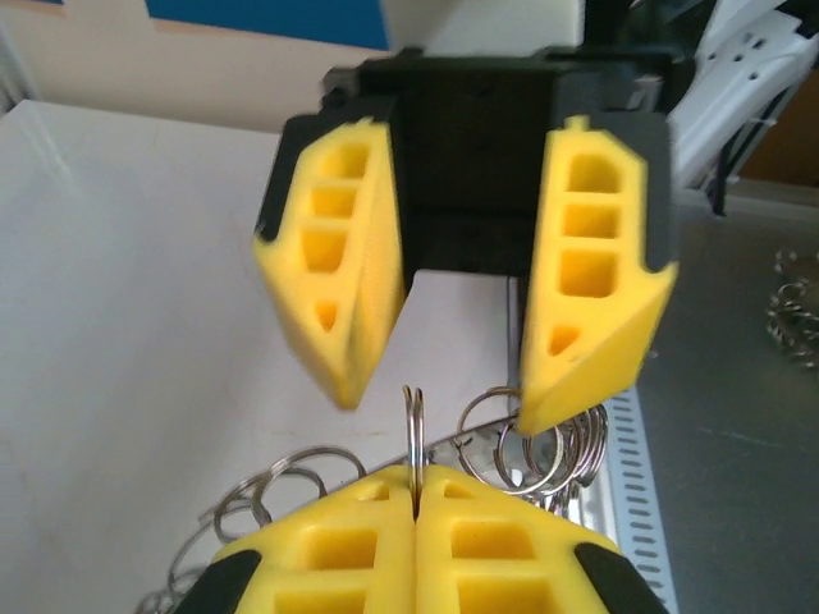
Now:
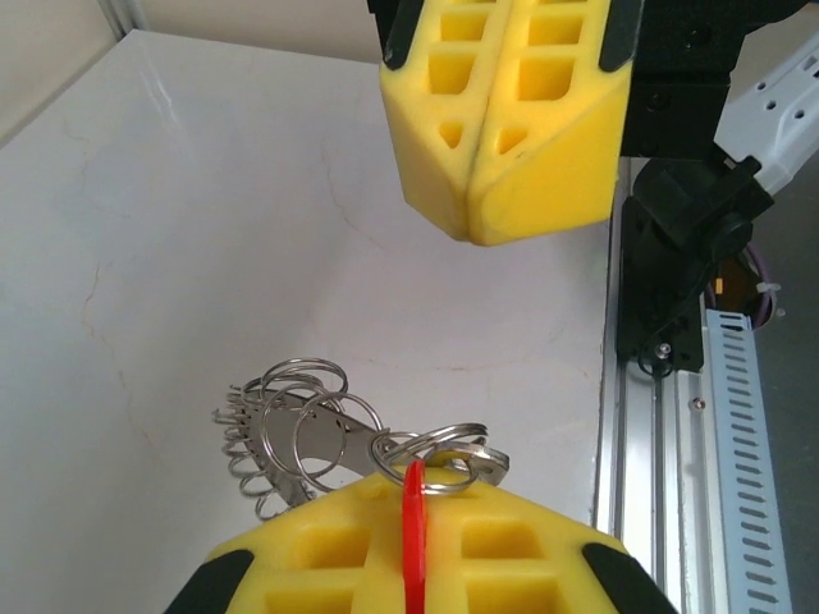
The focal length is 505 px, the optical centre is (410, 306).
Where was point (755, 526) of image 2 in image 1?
[646, 552]
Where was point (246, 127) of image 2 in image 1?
[153, 200]
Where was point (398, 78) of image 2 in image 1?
moved
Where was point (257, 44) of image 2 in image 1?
[162, 114]
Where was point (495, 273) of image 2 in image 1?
[406, 335]
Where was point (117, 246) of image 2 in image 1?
[13, 332]
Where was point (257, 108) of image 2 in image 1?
[164, 180]
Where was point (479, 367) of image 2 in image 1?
[395, 429]
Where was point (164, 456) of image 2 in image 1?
[74, 557]
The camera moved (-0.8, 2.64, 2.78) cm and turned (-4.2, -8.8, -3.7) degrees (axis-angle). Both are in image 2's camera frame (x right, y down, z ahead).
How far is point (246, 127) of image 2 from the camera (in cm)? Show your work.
Same point in image 1: (153, 200)
Lens distortion: small
Without the rotation = (153, 200) rotated by (4.2, 8.8, 3.7) degrees = (248, 155)
Disparity in y = 155 − 127 = 28 px
Pixels from centre = 155 − 306 = -151 px
Depth = (focal length × move down − pixels from centre × move ahead) ÷ disparity = (505 × 2.64 − (-151) × 2.78) ÷ 28 = (1333.2 − (-419.78)) ÷ 28 = 1752.98 ÷ 28 = 62.6 cm
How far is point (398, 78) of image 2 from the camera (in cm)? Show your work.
Same point in image 1: it moved, so can't triangulate
Depth ≈ 10.3 cm
